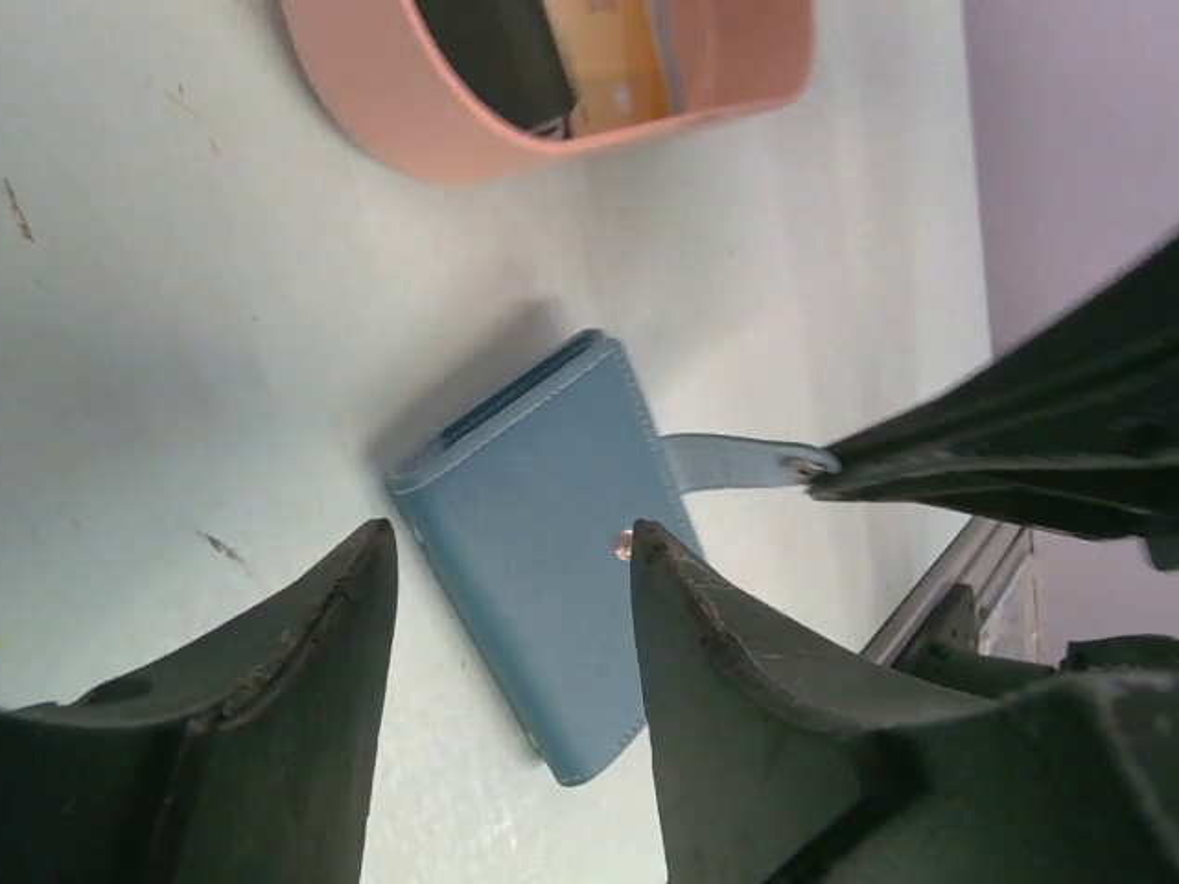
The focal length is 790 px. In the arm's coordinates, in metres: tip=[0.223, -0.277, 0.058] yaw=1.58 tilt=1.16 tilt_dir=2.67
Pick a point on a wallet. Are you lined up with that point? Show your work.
Wallet: pixel (531, 500)
Spot straight below the gripper: (358, 532)
Error right in the image ≈ 0.039 m
Error up in the image ≈ 0.008 m
Image right, in the arm's axes = (cos(yaw), sin(yaw)) = (cos(1.58), sin(1.58)) = (-0.009, 1.000)
Image up, in the arm's axes = (-sin(yaw), cos(yaw)) = (-1.000, -0.009)
Move = error right * image right + error up * image up = 0.039 * (-0.009, 1.000) + 0.008 * (-1.000, -0.009) = (-0.008, 0.039) m
Target = tip + move = (0.223, -0.277) + (-0.008, 0.039) = (0.215, -0.238) m
Distance to move = sqrt((-0.008)^2 + 0.039^2) = 0.040 m
Lined up (within 0.02 m)? 0.040 >= 0.02, so no
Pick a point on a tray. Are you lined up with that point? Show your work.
Tray: pixel (474, 139)
Spot straight below the gripper: (358, 532)
Error right in the image ≈ 0.000 m
Error up in the image ≈ 0.081 m
Image right, in the arm's axes = (cos(yaw), sin(yaw)) = (cos(1.58), sin(1.58)) = (-0.009, 1.000)
Image up, in the arm's axes = (-sin(yaw), cos(yaw)) = (-1.000, -0.009)
Move = error right * image right + error up * image up = 0.000 * (-0.009, 1.000) + 0.081 * (-1.000, -0.009) = (-0.081, -0.001) m
Target = tip + move = (0.223, -0.277) + (-0.081, -0.001) = (0.142, -0.278) m
Distance to move = sqrt((-0.081)^2 + (-0.001)^2) = 0.081 m
Lined up (within 0.02 m)? 0.081 >= 0.02, so no
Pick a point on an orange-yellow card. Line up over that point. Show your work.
Orange-yellow card: pixel (612, 45)
Spot straight below the gripper: (358, 532)
Error right in the image ≈ 0.077 m
Error up in the image ≈ 0.143 m
Image right, in the arm's axes = (cos(yaw), sin(yaw)) = (cos(1.58), sin(1.58)) = (-0.009, 1.000)
Image up, in the arm's axes = (-sin(yaw), cos(yaw)) = (-1.000, -0.009)
Move = error right * image right + error up * image up = 0.077 * (-0.009, 1.000) + 0.143 * (-1.000, -0.009) = (-0.144, 0.076) m
Target = tip + move = (0.223, -0.277) + (-0.144, 0.076) = (0.079, -0.201) m
Distance to move = sqrt((-0.144)^2 + 0.076^2) = 0.163 m
Lined up already (within 0.02 m)? 0.163 >= 0.02, so no
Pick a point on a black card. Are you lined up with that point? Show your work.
Black card: pixel (511, 56)
Spot straight below the gripper: (358, 532)
Error right in the image ≈ 0.033 m
Error up in the image ≈ 0.122 m
Image right, in the arm's axes = (cos(yaw), sin(yaw)) = (cos(1.58), sin(1.58)) = (-0.009, 1.000)
Image up, in the arm's axes = (-sin(yaw), cos(yaw)) = (-1.000, -0.009)
Move = error right * image right + error up * image up = 0.033 * (-0.009, 1.000) + 0.122 * (-1.000, -0.009) = (-0.122, 0.032) m
Target = tip + move = (0.223, -0.277) + (-0.122, 0.032) = (0.101, -0.245) m
Distance to move = sqrt((-0.122)^2 + 0.032^2) = 0.126 m
Lined up (within 0.02 m)? 0.126 >= 0.02, so no
